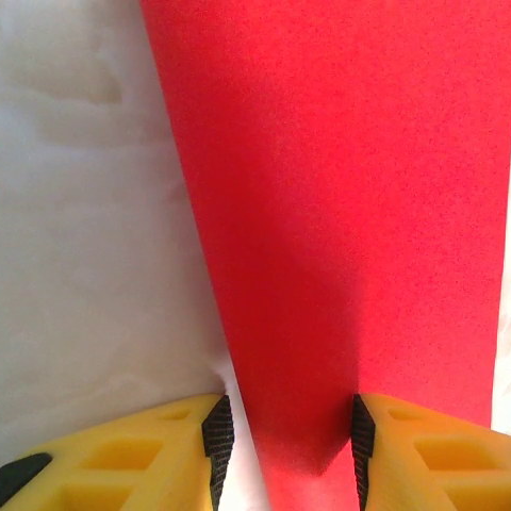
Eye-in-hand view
Is the red paper sheet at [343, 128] on the gripper's line, within 3 cm? Answer yes or no.
No

If the hand keeps moving straight where it points, how far until the fingertips are level with the red paper sheet? Use cm. Number only.
1.7

